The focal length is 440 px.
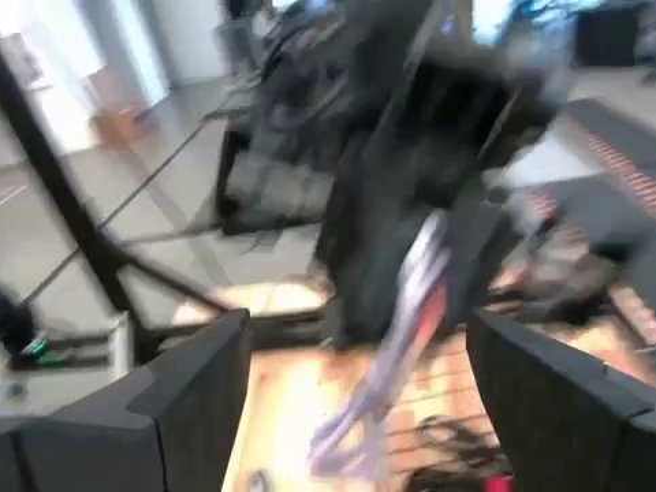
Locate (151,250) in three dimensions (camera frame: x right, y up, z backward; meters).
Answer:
(-1.146, -0.032, -2.872)

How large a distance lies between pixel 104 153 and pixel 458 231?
5693 mm

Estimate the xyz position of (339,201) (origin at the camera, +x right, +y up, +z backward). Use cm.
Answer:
(0.5, 1.8, -18.0)

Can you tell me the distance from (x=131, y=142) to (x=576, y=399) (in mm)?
5766

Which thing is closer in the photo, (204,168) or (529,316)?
(529,316)

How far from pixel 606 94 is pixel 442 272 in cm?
463.8

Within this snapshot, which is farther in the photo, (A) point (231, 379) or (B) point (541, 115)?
(B) point (541, 115)

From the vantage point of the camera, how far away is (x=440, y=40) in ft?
0.575

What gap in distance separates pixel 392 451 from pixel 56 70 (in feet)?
19.081

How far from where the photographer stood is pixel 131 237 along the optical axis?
311.4cm

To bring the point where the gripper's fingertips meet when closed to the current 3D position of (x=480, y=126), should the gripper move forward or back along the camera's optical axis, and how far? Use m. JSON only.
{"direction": "forward", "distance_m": 0.078}

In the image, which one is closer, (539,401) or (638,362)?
(539,401)

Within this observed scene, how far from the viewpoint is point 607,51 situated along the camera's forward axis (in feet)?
14.718

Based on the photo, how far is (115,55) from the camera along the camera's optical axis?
539.2cm

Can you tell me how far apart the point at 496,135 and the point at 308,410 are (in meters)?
0.507

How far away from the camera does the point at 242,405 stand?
97 millimetres

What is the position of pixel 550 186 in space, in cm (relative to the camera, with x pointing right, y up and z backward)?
(135.2, 36.1, -272.3)

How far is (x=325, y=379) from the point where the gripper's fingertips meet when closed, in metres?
0.565

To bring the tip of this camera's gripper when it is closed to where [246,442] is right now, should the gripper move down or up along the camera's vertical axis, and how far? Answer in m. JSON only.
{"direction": "down", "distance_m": 0.238}

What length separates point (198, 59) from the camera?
5939 millimetres

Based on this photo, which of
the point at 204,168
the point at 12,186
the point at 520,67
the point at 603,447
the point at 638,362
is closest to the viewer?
the point at 603,447

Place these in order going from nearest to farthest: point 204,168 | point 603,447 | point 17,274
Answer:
point 603,447 → point 17,274 → point 204,168

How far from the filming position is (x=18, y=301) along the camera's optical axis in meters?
0.749

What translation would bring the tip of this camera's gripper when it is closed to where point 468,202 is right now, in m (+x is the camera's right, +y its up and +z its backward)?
(0.044, 0.035, -0.060)

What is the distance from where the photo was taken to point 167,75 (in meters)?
6.120

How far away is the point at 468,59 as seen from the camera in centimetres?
17.5

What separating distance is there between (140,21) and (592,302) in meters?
6.456
